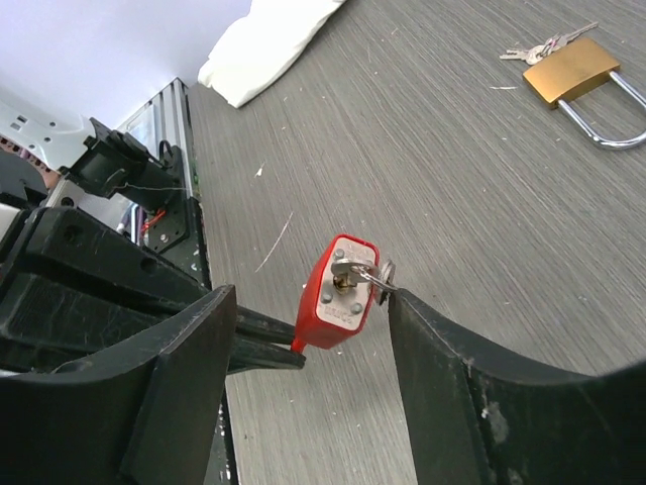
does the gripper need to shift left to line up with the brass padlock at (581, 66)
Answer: No
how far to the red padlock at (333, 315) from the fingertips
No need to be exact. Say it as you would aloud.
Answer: One inch
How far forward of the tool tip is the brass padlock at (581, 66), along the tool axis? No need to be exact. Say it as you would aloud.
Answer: Ten inches
